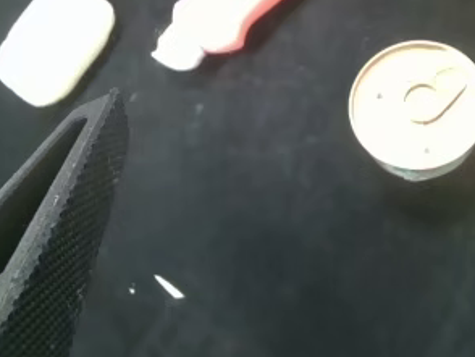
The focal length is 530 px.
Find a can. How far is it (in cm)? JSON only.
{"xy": [419, 94], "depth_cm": 25.8}
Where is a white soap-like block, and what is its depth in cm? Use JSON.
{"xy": [57, 39], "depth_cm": 36.5}
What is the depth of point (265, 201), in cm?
30.1
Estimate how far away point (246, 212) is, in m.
0.302
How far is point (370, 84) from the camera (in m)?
0.266
